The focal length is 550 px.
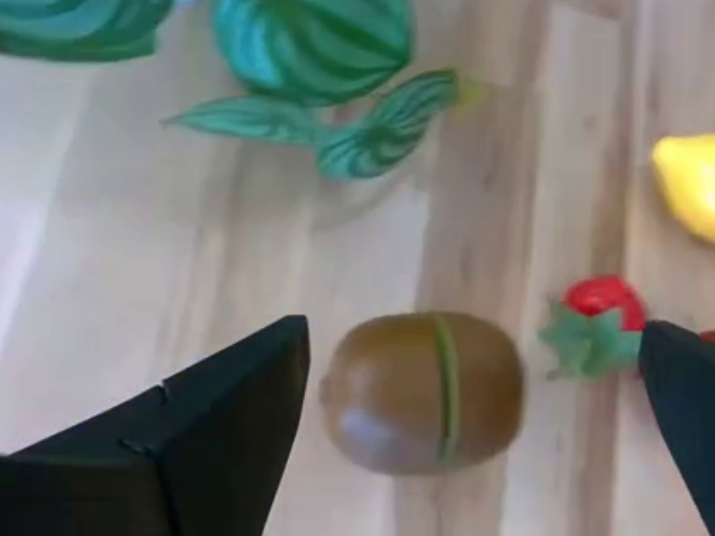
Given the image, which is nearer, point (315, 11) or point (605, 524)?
point (315, 11)

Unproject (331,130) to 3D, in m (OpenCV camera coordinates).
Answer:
(-0.008, -0.043, 0.176)

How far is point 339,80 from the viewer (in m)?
0.165

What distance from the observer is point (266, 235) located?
0.696 feet

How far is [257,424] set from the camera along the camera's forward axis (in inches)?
3.31

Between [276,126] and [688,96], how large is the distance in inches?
7.65

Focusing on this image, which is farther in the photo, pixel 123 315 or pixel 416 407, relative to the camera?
pixel 123 315

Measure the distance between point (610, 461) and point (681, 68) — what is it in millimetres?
184

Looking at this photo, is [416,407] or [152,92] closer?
[416,407]

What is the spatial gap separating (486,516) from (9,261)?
189 millimetres

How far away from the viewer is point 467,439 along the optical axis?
0.164m

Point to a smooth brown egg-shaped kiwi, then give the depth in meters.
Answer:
(423,390), 0.163 meters

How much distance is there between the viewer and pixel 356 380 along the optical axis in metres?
0.168

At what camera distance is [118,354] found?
0.200 metres

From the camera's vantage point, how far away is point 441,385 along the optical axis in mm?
163

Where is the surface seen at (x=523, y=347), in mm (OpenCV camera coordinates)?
(65, 31, 209)

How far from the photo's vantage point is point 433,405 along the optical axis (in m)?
0.161

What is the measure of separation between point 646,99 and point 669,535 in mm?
186
